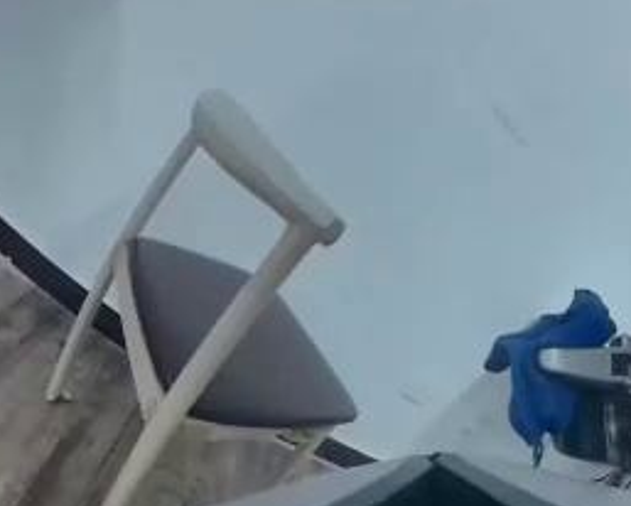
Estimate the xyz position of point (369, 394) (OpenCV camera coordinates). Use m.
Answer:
(0.146, 0.413, 1.026)

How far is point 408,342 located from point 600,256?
2.126 ft

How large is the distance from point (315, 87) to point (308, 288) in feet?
1.596

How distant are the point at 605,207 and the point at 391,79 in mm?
717

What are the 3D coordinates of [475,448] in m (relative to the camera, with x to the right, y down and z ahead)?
(0.519, 0.675, 1.076)

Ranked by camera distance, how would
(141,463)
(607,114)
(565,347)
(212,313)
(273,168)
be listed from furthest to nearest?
1. (607,114)
2. (212,313)
3. (141,463)
4. (273,168)
5. (565,347)

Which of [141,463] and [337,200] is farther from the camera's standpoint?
[337,200]

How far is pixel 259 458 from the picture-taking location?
0.960m

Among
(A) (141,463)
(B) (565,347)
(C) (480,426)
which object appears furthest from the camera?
(C) (480,426)

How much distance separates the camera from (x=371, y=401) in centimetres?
103.3

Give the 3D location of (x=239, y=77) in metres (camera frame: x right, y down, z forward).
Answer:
(-0.186, -0.401, 0.839)

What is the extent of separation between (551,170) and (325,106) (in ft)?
2.019

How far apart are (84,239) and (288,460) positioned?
81.9 centimetres

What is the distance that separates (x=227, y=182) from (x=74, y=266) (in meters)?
0.474

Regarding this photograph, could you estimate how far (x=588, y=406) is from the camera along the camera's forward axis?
0.788ft

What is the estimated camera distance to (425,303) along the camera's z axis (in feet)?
3.119

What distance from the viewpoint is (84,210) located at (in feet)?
3.009

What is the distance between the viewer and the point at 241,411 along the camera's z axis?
463 millimetres

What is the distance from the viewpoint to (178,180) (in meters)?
0.896

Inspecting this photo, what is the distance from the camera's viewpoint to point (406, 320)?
0.965 m

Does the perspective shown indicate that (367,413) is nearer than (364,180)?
No

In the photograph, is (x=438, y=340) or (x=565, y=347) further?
(x=438, y=340)

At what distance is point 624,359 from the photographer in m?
0.225
